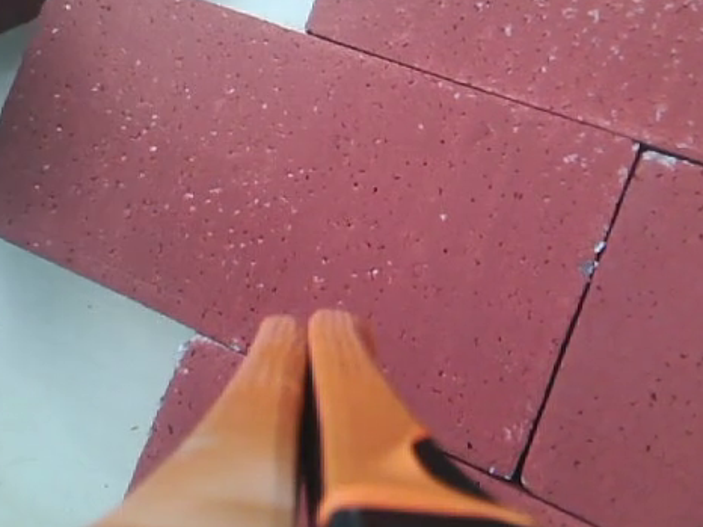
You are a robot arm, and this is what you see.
What horizontal-and-vertical displacement aligns the gripper with the brick at pixel (667, 441)? right 11.2 centimeters / down 8.9 centimeters
Distance from the jaw tips to the brick at pixel (667, 441) along the approach axis? 8.8 centimeters
